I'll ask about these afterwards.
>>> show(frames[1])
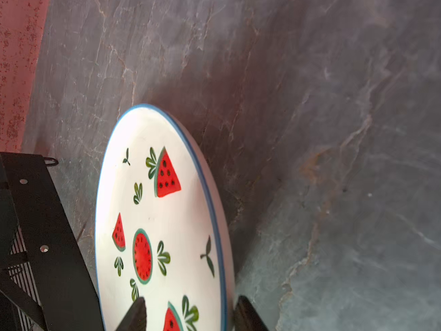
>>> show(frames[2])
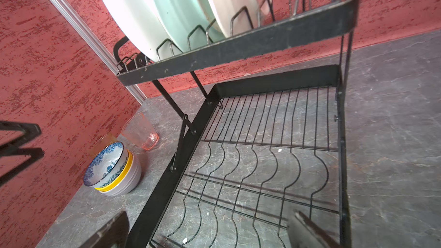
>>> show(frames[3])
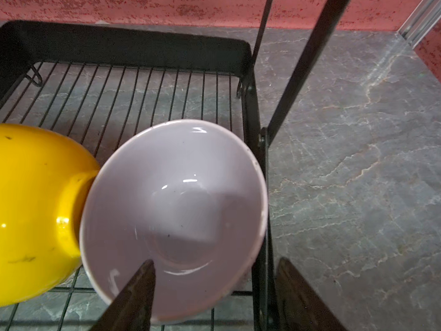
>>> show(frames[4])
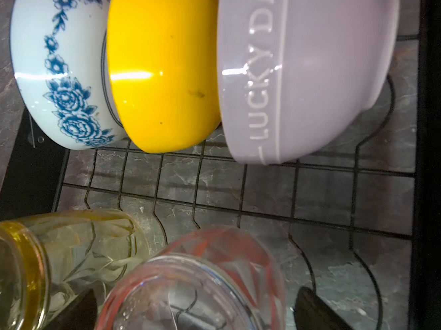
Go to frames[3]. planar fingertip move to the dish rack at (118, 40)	left: 0.111 metres, up: 0.087 metres
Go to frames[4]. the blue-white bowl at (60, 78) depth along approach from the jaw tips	0.079 metres
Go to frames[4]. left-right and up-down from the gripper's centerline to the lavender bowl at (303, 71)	right: 0.043 metres, up: 0.082 metres
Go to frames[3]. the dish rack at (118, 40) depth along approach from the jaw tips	0.223 metres
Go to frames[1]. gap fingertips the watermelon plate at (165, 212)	0.085 metres
